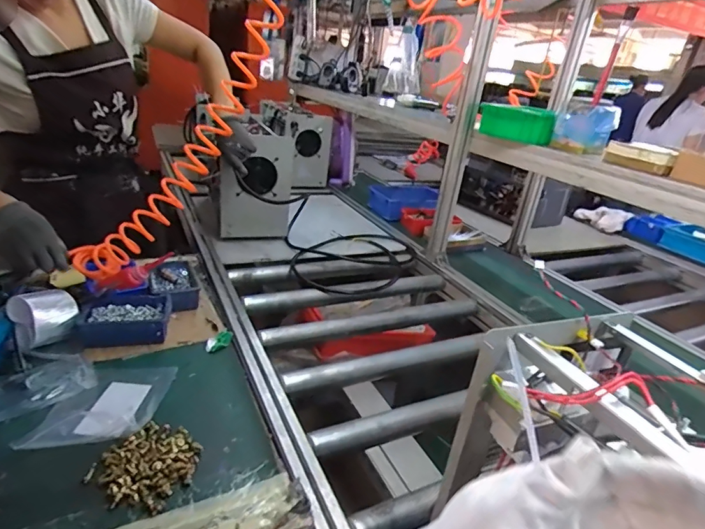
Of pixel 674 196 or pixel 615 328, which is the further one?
pixel 674 196

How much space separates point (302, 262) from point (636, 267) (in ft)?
4.533

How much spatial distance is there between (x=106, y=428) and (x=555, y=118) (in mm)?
1077

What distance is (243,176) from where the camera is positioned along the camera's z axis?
4.093ft

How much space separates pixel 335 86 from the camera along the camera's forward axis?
2.286 m

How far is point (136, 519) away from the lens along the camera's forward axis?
503mm

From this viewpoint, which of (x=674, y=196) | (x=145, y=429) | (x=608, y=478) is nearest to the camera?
(x=608, y=478)

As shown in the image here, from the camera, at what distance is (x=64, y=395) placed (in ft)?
2.170

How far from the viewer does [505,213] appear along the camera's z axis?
2038 millimetres

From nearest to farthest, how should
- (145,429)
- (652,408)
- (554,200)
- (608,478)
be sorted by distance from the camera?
(608,478), (652,408), (145,429), (554,200)

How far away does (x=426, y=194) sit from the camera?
6.113ft

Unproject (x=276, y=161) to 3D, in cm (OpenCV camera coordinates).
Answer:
(-22.0, -29.7, 126.4)

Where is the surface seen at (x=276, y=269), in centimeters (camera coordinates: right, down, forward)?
(-21.2, 1.3, 122.6)

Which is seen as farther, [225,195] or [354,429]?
[225,195]

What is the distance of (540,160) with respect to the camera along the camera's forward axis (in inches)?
40.29

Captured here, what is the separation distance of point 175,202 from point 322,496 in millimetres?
620

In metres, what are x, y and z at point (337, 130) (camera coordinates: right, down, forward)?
(-0.071, -0.631, 2.068)

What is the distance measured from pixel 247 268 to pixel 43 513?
76.5 cm

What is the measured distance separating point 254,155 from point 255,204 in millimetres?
152

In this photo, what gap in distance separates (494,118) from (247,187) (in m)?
0.695

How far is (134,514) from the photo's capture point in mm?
509

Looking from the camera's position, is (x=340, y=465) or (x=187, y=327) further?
(x=187, y=327)

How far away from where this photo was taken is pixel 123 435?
23.33 inches
